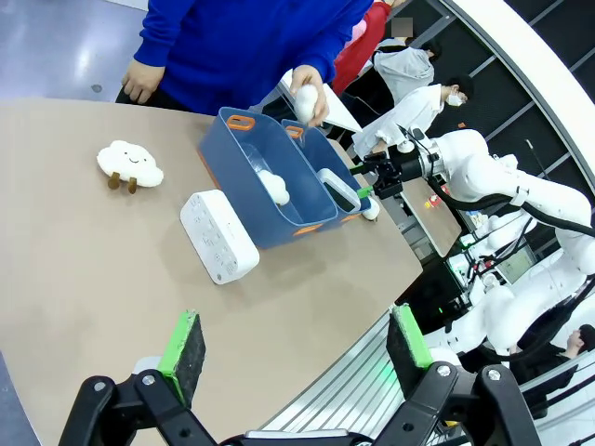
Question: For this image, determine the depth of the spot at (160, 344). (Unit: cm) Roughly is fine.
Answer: 38 cm

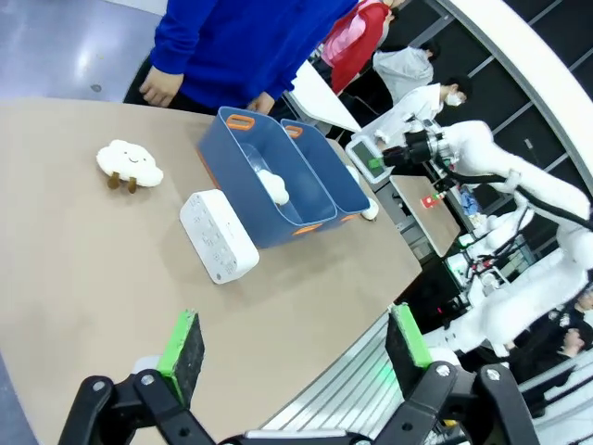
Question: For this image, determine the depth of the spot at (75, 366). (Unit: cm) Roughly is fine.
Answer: 28 cm

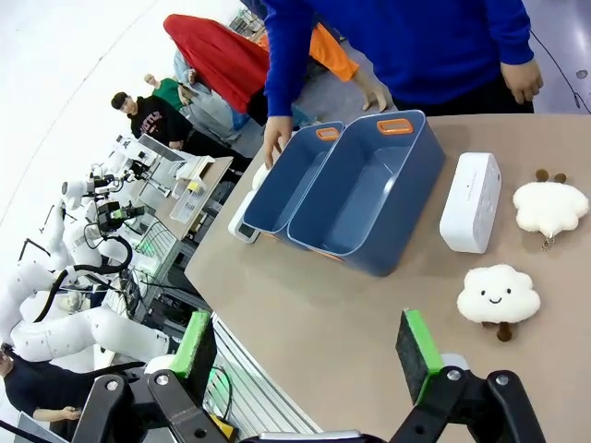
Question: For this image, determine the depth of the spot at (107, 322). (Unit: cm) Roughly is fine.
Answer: 79 cm

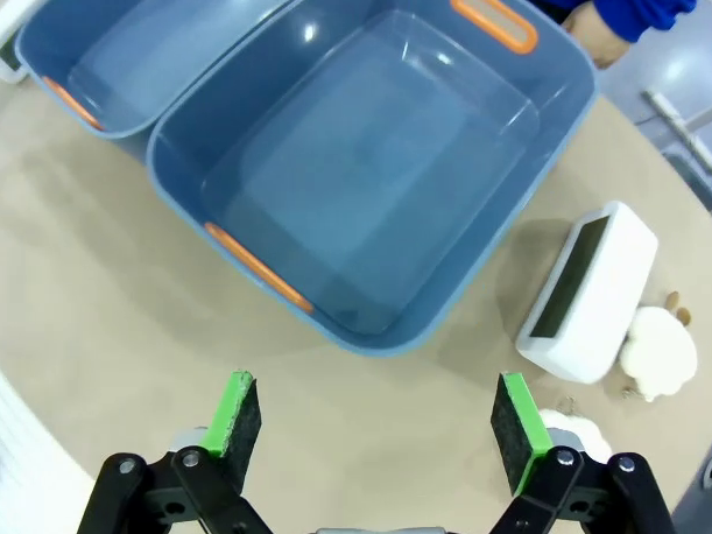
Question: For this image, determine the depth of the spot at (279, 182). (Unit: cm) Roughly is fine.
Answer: 31 cm

